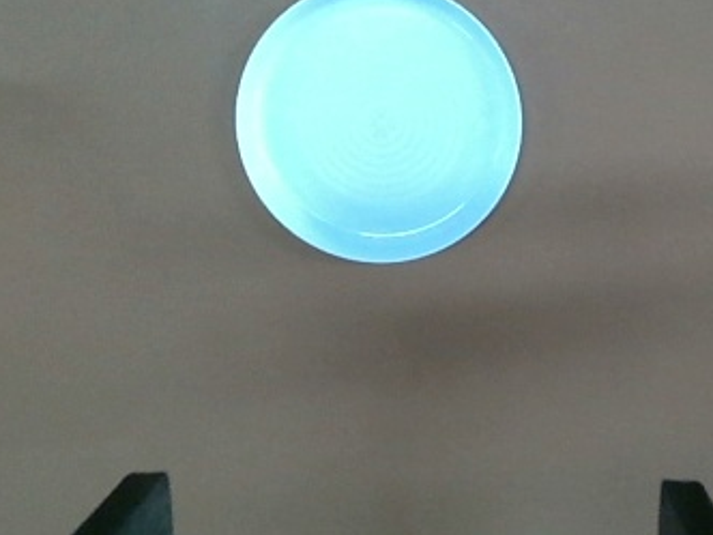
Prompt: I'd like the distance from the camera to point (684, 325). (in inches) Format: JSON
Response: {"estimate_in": 22.5}

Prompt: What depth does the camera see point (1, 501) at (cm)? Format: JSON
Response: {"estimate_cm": 66.5}

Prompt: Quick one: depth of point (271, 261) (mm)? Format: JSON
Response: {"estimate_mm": 589}

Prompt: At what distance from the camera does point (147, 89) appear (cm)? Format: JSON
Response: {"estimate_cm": 56.4}

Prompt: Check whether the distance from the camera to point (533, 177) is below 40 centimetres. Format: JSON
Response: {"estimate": false}

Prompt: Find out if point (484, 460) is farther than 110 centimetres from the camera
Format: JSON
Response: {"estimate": false}

